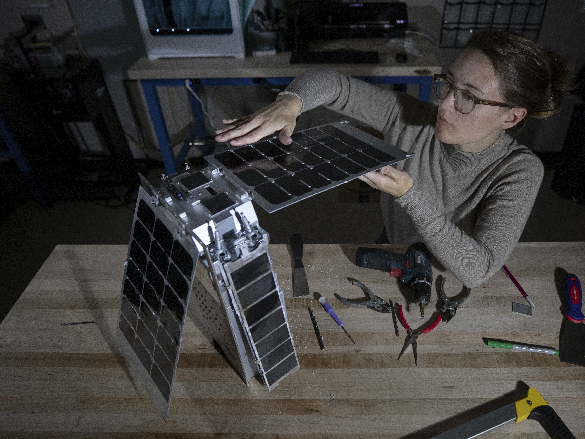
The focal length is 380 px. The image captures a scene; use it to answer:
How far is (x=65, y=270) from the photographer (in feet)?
3.75

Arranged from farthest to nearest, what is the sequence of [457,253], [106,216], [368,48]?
1. [106,216]
2. [368,48]
3. [457,253]

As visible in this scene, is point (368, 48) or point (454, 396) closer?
point (454, 396)

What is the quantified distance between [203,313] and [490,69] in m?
0.94

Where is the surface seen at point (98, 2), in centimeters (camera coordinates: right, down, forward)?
(-124, -139, 240)

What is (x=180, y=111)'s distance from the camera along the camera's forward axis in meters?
2.89

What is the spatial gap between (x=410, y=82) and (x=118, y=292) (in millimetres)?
1816

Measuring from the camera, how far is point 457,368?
880 millimetres

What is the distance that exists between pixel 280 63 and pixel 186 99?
1.02 meters

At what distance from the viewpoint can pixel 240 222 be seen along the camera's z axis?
2.24 ft

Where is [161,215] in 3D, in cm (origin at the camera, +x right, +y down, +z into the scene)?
(-26, -1, 74)

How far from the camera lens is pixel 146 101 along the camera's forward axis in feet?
7.78

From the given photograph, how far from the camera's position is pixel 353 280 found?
1.07 metres

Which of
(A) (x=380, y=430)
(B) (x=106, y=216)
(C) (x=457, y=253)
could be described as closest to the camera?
(A) (x=380, y=430)

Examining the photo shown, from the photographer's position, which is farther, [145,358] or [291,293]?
[291,293]

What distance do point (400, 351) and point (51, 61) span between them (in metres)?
2.61

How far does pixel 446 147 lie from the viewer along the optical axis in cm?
123

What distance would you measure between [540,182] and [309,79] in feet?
2.59

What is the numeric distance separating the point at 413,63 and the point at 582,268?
4.43 feet

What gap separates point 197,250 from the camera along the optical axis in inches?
25.6

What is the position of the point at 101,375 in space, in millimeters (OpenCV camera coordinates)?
(-451, 368, 900)

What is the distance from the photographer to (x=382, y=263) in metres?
1.07

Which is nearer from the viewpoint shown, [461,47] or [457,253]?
[457,253]
